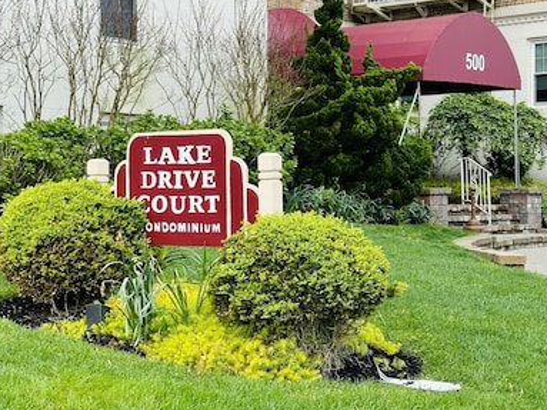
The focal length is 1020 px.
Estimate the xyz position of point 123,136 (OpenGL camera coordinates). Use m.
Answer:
(-2.07, 0.95, -14.00)

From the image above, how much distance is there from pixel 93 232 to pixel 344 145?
416 inches

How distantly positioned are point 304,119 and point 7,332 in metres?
11.5

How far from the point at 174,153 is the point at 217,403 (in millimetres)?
2511

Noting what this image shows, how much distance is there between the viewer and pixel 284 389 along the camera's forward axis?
562cm

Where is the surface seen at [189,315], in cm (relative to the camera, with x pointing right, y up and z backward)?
(-56, -73, -678)

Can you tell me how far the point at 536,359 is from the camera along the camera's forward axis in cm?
708

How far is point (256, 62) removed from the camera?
17727mm

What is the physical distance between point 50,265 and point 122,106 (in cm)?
897

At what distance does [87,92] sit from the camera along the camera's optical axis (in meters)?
15.9

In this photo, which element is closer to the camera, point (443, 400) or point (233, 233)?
point (443, 400)

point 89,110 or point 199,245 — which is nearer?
point 199,245

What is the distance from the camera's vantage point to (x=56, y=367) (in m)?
5.51

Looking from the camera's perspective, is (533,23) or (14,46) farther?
(533,23)

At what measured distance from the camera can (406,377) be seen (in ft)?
21.5

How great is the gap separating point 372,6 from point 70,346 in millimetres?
22538

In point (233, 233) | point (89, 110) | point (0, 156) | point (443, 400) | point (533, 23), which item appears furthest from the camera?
point (533, 23)

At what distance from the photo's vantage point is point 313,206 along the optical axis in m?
16.5

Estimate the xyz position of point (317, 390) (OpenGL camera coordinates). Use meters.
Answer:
(0.24, -1.02, -5.68)

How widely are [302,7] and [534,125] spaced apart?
6.45 m

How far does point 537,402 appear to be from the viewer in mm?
6037

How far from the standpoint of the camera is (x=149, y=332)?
6610 mm

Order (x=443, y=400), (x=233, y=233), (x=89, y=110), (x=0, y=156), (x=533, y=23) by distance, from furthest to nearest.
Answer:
(x=533, y=23)
(x=89, y=110)
(x=0, y=156)
(x=233, y=233)
(x=443, y=400)
